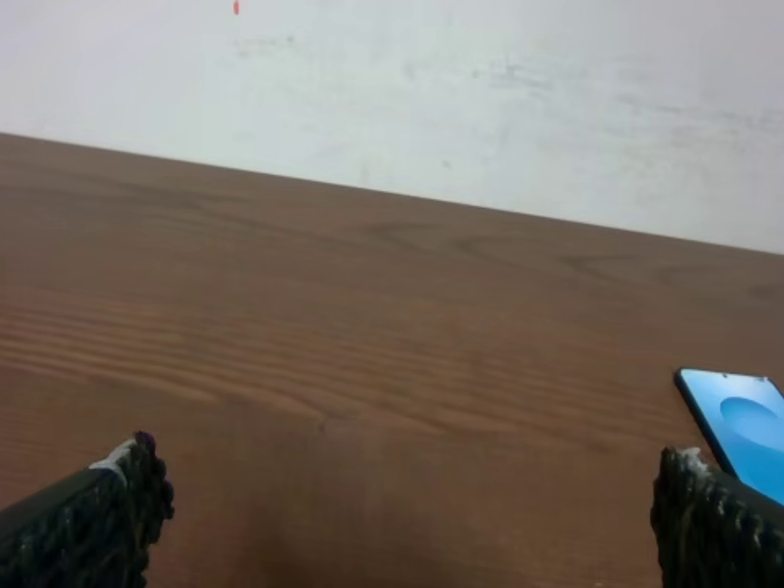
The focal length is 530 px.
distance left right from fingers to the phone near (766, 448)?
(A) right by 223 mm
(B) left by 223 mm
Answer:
A
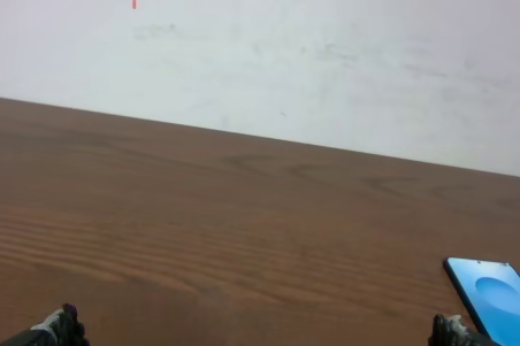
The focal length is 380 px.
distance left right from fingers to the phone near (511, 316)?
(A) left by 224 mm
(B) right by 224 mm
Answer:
B
